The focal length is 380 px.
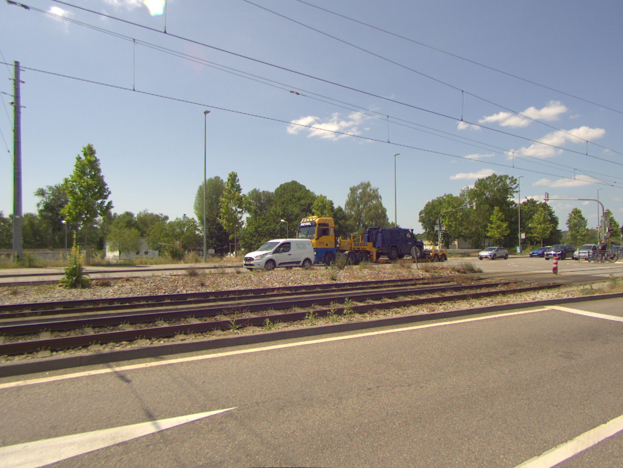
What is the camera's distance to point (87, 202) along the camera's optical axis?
2532 centimetres

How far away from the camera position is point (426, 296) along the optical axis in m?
10.6

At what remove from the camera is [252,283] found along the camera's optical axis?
14.1 meters

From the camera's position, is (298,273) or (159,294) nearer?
(159,294)

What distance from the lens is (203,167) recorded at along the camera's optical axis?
104 ft

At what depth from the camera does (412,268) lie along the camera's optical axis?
20.1m

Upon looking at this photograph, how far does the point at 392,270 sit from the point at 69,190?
22.0m

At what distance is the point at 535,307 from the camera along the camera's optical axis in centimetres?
844

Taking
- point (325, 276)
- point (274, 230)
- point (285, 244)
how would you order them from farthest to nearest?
point (274, 230) → point (285, 244) → point (325, 276)

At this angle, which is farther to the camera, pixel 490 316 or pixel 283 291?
pixel 283 291

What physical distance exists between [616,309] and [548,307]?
4.65 ft

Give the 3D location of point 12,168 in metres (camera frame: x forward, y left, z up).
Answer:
(22.68, 18.49, 3.87)

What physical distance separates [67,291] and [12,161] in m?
17.2

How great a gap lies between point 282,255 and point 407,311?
13.1m

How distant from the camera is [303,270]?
17775 mm

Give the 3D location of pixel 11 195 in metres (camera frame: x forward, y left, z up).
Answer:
(22.65, 18.56, 2.26)

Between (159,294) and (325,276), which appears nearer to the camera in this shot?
(159,294)

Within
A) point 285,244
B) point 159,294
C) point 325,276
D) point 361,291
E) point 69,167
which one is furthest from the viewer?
point 69,167

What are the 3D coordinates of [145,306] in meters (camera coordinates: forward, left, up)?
(8.89, 3.96, -1.65)

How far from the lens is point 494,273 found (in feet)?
60.6

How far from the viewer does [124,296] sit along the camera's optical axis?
404 inches

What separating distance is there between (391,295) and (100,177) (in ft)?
76.1

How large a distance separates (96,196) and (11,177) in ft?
16.6
